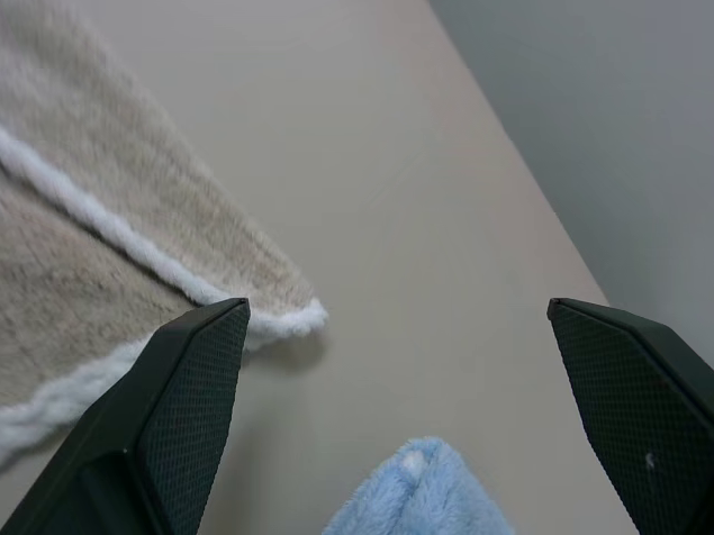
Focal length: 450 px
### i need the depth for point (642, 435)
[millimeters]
Point (642, 435) sits 71 millimeters from the camera.

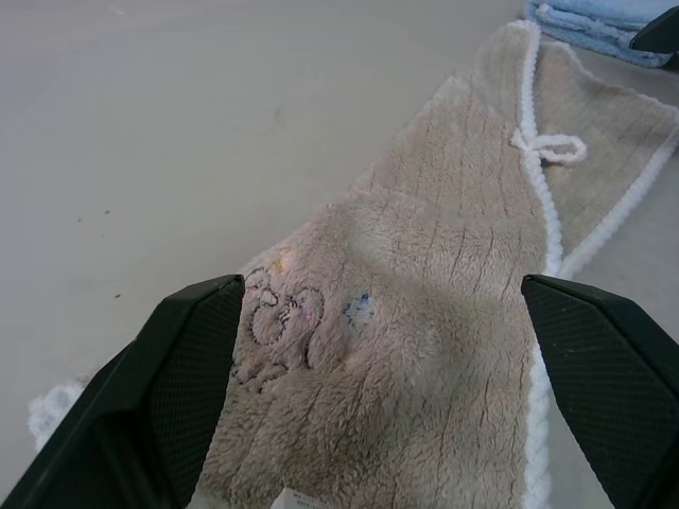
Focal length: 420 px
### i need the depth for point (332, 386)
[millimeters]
Point (332, 386) sits 125 millimeters from the camera.

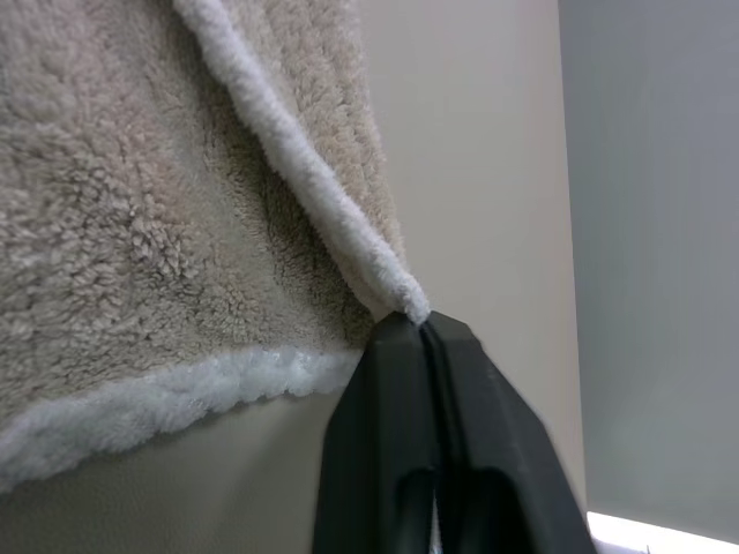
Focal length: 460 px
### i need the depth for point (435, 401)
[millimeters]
Point (435, 401) sits 69 millimeters from the camera.

